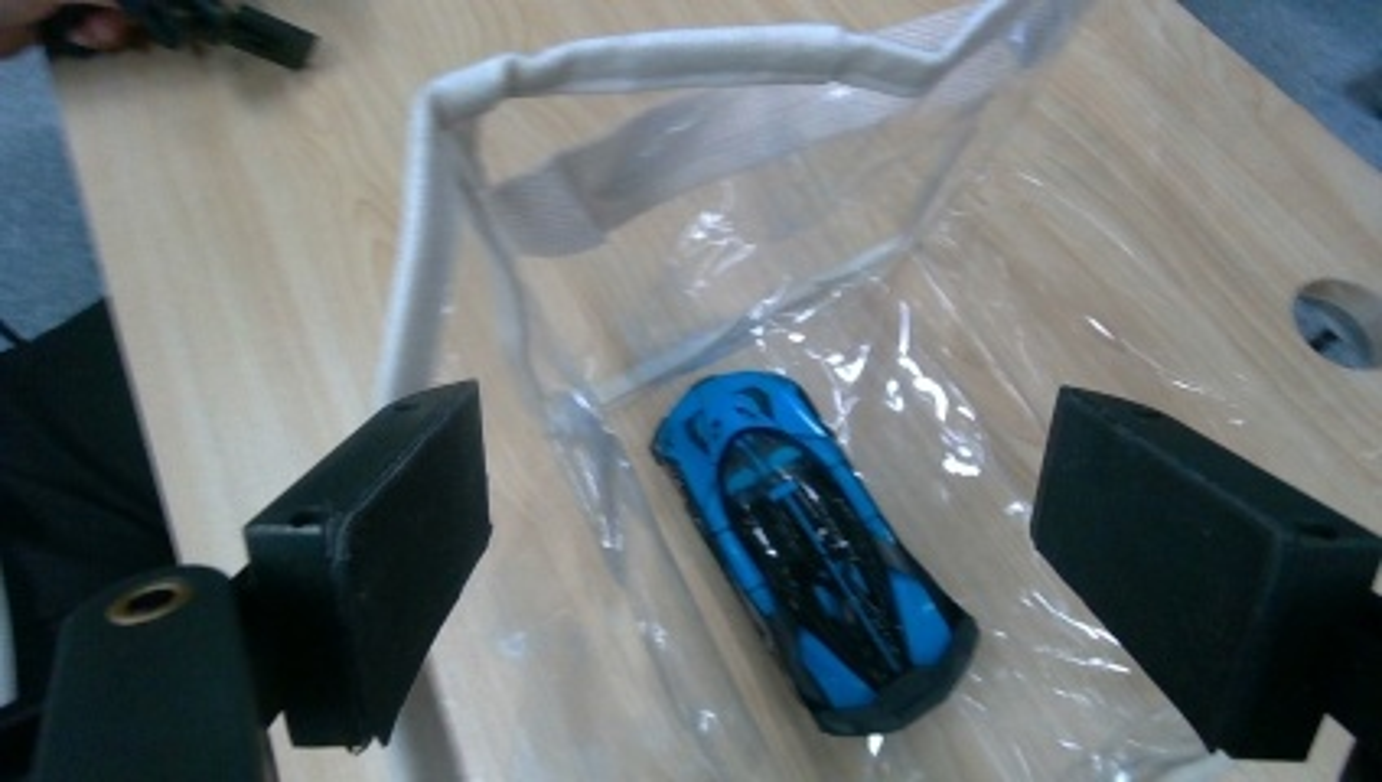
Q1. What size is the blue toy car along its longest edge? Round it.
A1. 15 cm

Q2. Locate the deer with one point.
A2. I can't see the deer here.

